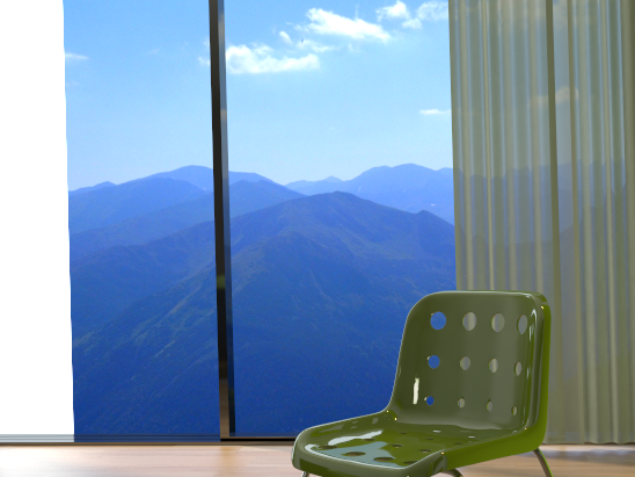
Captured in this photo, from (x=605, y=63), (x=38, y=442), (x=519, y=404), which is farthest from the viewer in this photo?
(x=38, y=442)

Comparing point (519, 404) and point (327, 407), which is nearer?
point (519, 404)

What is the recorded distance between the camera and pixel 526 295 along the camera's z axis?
8.02 ft

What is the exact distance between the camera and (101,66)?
1067cm

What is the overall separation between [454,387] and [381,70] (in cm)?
850

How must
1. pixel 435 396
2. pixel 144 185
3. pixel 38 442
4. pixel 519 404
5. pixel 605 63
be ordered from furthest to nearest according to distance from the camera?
1. pixel 144 185
2. pixel 38 442
3. pixel 605 63
4. pixel 435 396
5. pixel 519 404

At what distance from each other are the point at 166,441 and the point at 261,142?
6.48 metres

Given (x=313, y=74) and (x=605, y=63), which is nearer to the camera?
(x=605, y=63)

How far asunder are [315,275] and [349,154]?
1320 mm

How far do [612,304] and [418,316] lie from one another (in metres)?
1.84

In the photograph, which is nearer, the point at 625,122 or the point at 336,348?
the point at 625,122

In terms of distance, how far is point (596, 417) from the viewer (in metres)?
4.23

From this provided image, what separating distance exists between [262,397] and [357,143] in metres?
2.86

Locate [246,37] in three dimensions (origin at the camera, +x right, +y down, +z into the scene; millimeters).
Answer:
(-749, -2118, 10919)

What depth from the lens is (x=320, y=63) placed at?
10875mm

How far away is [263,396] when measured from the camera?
35.7 ft

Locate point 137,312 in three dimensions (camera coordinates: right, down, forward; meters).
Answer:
(-1.86, 0.77, 10.74)

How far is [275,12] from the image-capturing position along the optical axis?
35.8 feet

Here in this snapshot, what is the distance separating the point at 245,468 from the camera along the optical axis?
4.16 m

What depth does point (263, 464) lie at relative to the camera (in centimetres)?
421

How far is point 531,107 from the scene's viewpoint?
14.2 ft

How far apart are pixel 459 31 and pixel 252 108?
21.9ft

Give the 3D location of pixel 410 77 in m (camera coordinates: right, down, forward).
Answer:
(0.98, -1.69, 10.75)
